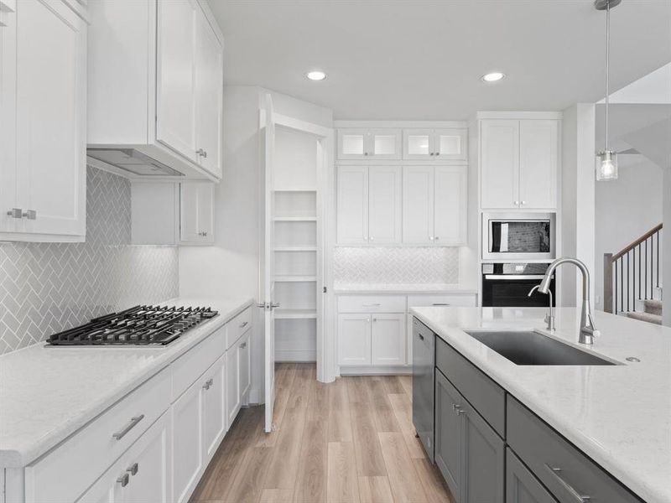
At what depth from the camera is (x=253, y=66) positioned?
10.0 ft

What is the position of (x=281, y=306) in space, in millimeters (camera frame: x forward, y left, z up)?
(4715, 628, -638)

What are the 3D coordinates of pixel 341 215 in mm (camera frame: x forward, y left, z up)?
(4375, -68, 384)

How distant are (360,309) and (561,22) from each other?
9.32ft

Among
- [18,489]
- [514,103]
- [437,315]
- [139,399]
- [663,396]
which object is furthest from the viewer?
[514,103]

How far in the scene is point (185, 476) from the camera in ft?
6.11

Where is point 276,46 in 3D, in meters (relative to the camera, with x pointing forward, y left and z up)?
(2.77, 0.40, 1.40)

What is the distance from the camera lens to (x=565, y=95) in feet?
12.1

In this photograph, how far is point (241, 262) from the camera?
10.9 ft

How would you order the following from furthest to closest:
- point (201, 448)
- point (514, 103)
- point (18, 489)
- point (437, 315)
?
1. point (514, 103)
2. point (437, 315)
3. point (201, 448)
4. point (18, 489)

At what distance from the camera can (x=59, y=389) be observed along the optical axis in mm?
1198

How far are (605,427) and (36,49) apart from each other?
198 cm

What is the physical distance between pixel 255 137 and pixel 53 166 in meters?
2.04

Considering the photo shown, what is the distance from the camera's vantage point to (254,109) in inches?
133

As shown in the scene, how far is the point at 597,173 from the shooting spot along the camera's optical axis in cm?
225

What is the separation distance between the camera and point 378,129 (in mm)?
4387

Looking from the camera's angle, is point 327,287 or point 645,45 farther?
point 327,287

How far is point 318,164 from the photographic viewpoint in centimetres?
404

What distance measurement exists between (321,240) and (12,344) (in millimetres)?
2626

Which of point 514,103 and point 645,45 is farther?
point 514,103

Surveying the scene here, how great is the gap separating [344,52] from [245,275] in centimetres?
184

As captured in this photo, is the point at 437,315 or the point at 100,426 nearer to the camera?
the point at 100,426

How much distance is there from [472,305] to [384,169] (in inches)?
66.6
